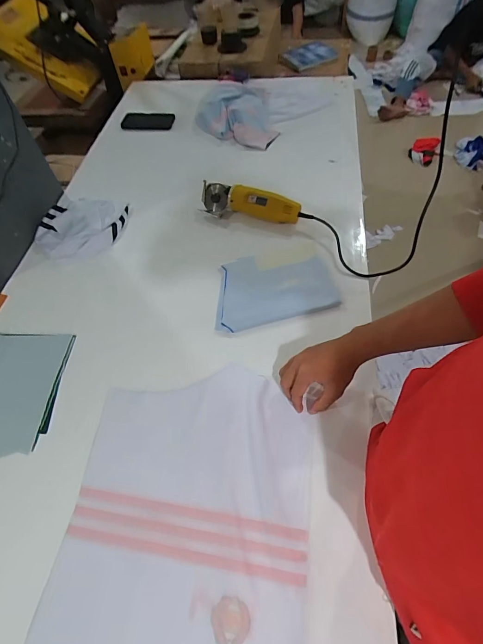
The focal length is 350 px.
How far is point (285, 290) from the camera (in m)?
0.724
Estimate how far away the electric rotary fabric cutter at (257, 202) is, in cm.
83.4
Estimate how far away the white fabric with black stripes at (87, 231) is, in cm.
86.8
